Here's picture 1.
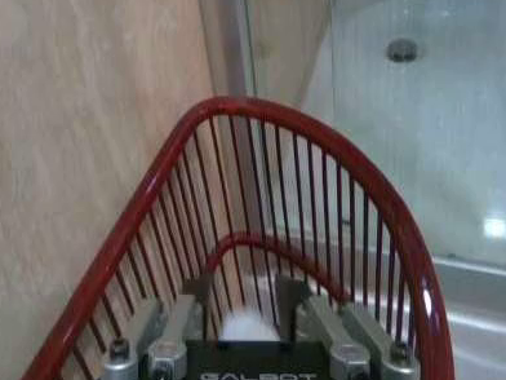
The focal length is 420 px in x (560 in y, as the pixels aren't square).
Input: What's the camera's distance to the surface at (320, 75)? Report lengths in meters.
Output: roughly 0.463 m
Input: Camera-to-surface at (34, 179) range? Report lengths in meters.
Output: roughly 0.272 m
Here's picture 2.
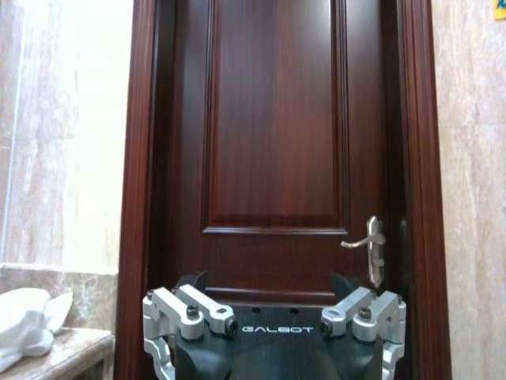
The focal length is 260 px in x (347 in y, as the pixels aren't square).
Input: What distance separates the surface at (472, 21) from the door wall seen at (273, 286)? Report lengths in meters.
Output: roughly 0.749 m
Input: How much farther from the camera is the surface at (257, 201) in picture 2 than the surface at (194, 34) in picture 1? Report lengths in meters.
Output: 0.365 m
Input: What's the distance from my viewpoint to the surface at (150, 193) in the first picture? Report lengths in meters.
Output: roughly 0.369 m
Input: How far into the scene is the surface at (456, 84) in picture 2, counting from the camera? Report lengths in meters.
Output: roughly 0.659 m
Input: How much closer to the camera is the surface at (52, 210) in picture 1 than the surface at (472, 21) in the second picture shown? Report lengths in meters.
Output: 0.379 m
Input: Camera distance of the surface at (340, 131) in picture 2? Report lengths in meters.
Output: roughly 0.782 m
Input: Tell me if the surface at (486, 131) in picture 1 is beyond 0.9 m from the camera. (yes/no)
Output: no
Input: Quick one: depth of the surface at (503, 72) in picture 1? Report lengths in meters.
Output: roughly 0.414 m
